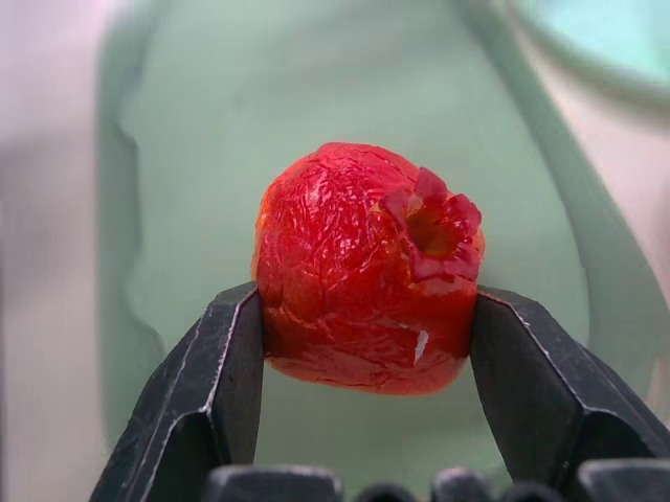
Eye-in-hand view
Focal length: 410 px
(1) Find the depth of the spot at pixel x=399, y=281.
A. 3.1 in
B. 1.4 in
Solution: A.
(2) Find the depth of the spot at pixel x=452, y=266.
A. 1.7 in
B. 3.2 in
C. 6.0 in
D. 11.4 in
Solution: B.
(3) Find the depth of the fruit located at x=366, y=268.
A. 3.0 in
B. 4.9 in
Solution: A.
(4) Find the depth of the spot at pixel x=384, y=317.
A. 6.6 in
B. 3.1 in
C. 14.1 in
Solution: B.
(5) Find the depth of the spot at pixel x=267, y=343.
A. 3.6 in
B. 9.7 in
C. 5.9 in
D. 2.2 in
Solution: A.
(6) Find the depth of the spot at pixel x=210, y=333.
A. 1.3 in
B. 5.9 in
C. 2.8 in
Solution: C.
